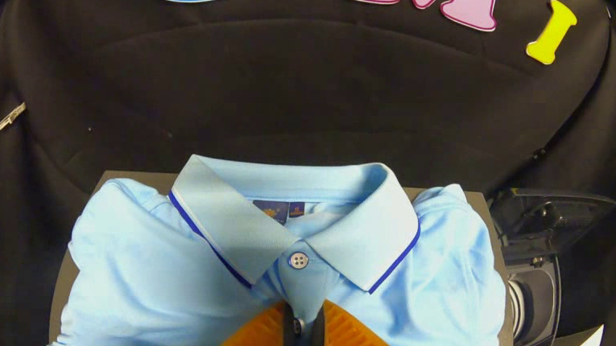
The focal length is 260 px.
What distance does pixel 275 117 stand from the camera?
2.173 feet

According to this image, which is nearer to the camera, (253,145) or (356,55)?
(356,55)

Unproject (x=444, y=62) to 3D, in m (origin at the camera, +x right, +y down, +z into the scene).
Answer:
(0.329, -0.316, 0.510)

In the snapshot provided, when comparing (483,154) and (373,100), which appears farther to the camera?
(483,154)

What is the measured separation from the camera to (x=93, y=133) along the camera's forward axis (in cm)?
61.8

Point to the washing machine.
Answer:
(535,299)

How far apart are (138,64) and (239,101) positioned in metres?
0.291

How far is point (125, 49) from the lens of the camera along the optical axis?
41.8cm

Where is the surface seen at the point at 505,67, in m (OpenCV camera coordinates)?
(0.529, -0.341, 0.484)

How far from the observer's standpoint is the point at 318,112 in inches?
25.82

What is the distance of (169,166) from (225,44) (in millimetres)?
527

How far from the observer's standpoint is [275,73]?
1.811 ft

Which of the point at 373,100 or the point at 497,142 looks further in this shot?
the point at 497,142

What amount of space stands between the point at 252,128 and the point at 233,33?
0.312 meters

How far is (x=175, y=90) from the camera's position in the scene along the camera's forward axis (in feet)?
1.822

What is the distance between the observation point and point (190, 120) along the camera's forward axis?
2.113ft

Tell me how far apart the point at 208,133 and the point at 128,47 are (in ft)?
1.238

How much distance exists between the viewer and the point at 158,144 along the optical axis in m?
0.708

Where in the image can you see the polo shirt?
(148, 283)
